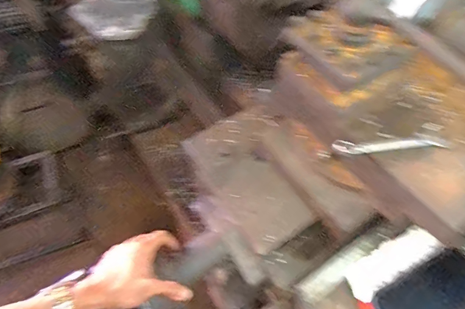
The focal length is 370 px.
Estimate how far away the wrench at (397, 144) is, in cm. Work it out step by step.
Edges: (331, 149), (446, 141)
Actual span parallel to the image plane ~ 16.0 cm
Span in the image = sqrt((446 - 331)**2 + (149 - 141)**2) = 115 px
Depth = focal length * actual span / span in the image = 370 * 16.0 / 115 = 51.5 cm
